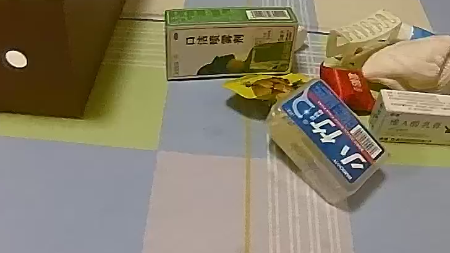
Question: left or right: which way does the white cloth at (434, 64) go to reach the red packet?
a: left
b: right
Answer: a

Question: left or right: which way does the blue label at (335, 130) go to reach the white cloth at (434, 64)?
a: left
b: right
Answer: b

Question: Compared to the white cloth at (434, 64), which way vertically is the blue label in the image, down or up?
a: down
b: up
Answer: a

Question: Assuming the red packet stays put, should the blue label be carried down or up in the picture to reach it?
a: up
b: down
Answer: a

